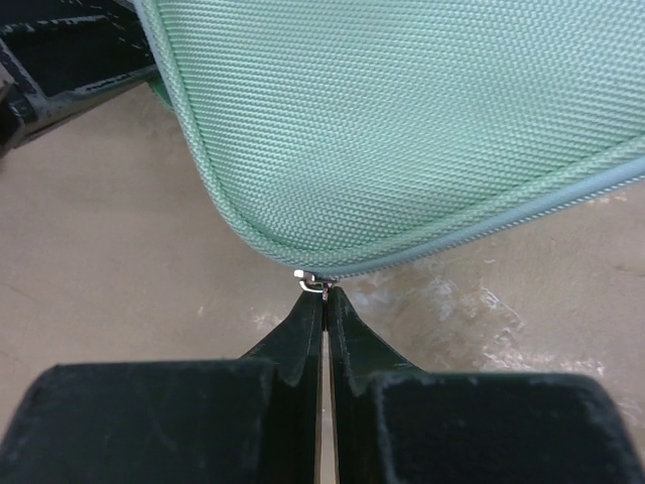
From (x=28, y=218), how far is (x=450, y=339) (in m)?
0.26

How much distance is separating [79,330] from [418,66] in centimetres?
24.7

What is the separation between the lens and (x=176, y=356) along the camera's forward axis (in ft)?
0.75

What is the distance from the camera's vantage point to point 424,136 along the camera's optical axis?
0.346ft

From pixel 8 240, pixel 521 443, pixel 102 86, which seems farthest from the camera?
pixel 8 240

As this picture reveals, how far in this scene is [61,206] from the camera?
24.1 centimetres

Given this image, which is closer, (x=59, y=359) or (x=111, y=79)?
(x=111, y=79)

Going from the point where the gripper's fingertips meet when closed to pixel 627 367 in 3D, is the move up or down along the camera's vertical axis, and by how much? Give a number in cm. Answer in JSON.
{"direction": "down", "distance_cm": 3.7}

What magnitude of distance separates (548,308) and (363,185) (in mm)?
131

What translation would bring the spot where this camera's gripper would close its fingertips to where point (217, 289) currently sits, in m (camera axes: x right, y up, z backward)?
(-0.062, -0.005, -0.073)

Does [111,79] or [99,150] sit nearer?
[111,79]

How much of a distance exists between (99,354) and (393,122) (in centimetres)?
23.0

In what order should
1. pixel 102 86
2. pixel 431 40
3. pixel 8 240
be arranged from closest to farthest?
1. pixel 431 40
2. pixel 102 86
3. pixel 8 240

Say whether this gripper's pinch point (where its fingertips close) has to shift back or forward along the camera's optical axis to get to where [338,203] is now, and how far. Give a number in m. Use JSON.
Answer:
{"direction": "back", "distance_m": 0.038}

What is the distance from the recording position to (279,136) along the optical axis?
0.376ft

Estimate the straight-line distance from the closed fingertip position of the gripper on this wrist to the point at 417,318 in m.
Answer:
0.07

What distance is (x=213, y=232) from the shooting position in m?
0.22

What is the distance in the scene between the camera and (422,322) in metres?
0.20

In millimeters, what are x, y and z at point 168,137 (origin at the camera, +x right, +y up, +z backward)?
(-92, 63, -224)

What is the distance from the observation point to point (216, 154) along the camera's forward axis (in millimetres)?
118

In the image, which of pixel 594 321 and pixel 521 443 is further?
pixel 594 321

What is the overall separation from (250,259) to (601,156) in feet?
0.55

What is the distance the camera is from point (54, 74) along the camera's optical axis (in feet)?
0.40

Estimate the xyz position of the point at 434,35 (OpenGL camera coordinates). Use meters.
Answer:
(0.028, 0.056, -0.104)

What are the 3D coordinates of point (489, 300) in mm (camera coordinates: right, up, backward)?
(77, -26, -193)

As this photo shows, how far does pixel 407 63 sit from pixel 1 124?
0.391 ft

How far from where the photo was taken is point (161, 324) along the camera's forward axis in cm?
23.1
